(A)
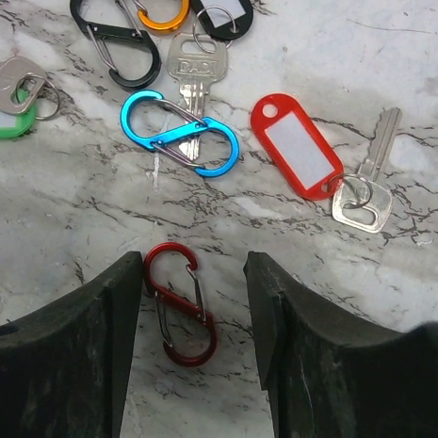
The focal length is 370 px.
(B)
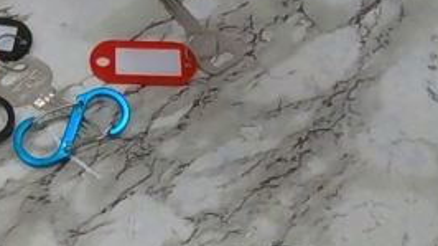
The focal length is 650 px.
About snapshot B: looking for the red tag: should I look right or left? Left.
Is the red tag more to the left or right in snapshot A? Right.
